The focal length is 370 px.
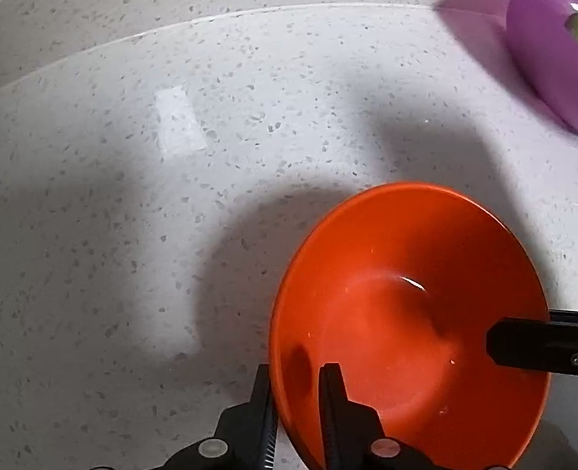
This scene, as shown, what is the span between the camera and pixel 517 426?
10.5 centimetres

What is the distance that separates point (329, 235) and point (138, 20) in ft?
0.493

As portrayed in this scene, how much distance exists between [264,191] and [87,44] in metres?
0.123

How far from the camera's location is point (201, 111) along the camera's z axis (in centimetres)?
15.9

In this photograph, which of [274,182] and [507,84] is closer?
[274,182]

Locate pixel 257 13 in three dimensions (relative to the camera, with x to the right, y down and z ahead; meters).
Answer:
(-0.020, -0.134, 0.196)

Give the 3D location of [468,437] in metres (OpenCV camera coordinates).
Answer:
(0.071, 0.077, 0.118)

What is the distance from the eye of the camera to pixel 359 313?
0.143 m

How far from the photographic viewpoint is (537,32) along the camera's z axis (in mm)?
206

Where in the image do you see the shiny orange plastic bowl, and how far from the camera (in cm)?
[409, 327], 14.5 cm

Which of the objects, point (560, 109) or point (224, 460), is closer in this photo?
point (224, 460)

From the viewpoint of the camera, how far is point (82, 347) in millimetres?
108

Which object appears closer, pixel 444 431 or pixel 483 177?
pixel 444 431

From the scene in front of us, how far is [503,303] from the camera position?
0.430 feet

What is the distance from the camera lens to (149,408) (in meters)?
0.108

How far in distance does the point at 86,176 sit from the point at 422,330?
15.1 centimetres

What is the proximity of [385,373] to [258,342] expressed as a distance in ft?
0.178

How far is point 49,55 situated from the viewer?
0.141 meters
